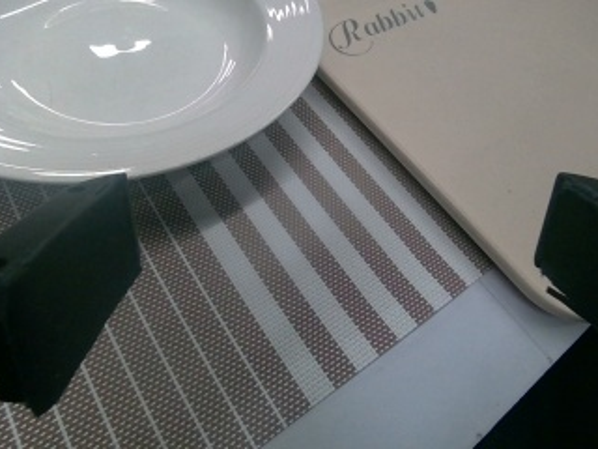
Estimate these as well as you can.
(1) Find the distance between the white plate located at [105, 77] and the camera. In centimeters, please. Reply in plain English.
Solution: The depth is 21.8 centimeters.
